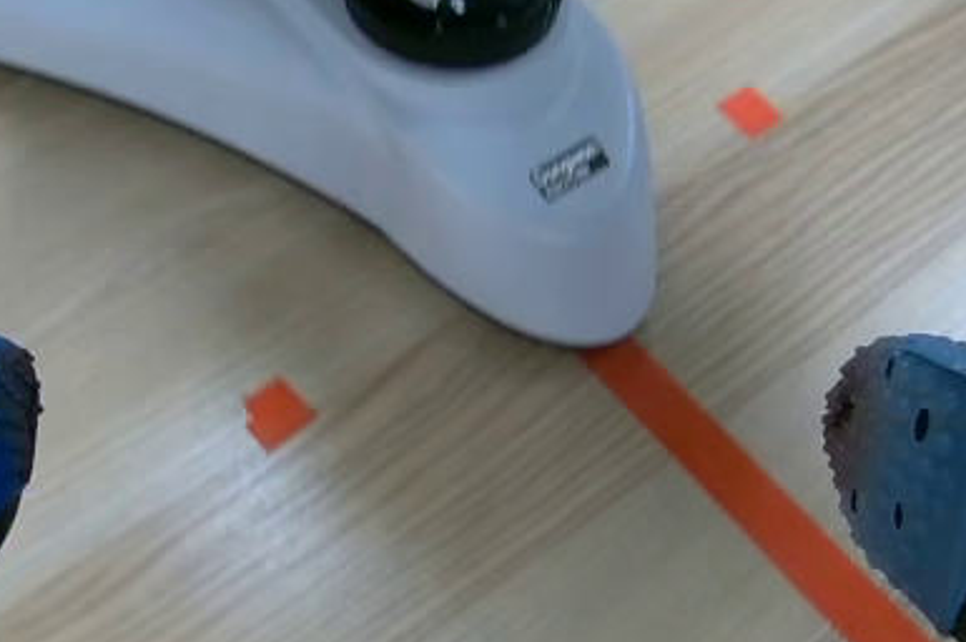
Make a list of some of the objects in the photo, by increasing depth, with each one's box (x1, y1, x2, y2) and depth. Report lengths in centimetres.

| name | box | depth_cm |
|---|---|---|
| orange tape strip | [246, 379, 316, 451] | 31.4 |
| orange tape square | [720, 88, 783, 138] | 37.5 |

